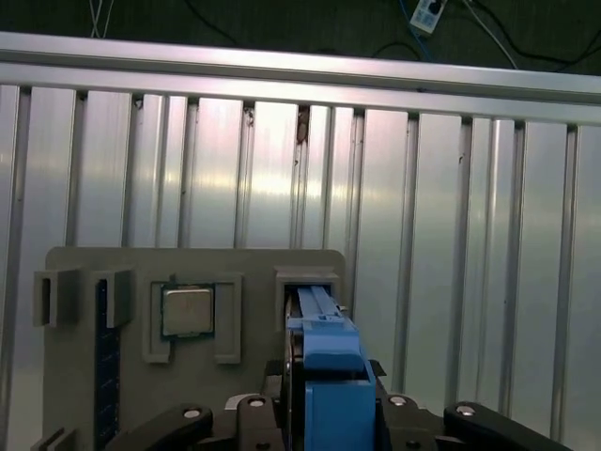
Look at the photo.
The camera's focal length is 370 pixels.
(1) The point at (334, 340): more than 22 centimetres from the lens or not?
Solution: no
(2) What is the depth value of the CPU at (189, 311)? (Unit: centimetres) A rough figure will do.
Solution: 25 centimetres
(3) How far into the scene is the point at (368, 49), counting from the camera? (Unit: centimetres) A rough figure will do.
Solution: 111 centimetres
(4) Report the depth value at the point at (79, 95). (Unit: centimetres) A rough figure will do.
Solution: 27 centimetres
